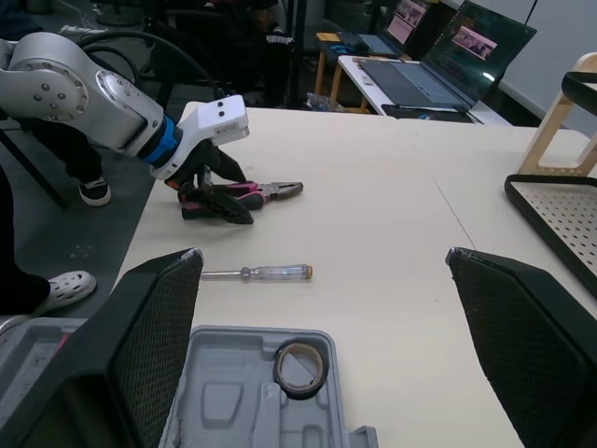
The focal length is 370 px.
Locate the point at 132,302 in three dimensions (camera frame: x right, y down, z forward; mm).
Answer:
(-31, 14, 67)

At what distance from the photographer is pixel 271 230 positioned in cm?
42.4

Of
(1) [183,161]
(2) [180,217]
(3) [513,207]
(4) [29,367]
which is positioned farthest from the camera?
(3) [513,207]

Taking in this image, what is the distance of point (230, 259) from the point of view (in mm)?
382

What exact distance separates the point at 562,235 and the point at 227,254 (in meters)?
0.428

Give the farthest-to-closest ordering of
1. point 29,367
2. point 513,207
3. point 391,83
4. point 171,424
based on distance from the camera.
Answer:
point 391,83
point 513,207
point 29,367
point 171,424

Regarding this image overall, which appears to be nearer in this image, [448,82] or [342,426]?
[342,426]

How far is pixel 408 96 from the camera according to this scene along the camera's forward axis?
1.049 meters

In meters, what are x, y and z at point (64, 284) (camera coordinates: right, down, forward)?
(-0.697, 0.171, 1.067)

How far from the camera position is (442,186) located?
0.543 m

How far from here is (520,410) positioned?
0.073 meters

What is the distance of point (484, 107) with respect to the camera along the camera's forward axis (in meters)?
1.037

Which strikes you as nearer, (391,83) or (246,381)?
(246,381)

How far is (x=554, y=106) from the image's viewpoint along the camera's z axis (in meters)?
0.510

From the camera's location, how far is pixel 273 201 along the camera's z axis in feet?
1.532

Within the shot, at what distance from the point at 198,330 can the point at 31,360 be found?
0.125 metres

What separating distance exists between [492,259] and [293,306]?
0.272 metres

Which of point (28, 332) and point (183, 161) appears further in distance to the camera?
point (183, 161)

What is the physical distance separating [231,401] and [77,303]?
103.7 cm

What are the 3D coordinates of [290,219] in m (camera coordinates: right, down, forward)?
(-0.013, -0.008, 0.442)

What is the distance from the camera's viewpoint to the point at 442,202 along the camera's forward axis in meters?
0.510

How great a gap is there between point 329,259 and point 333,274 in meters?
0.022

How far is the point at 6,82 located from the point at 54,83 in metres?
0.031
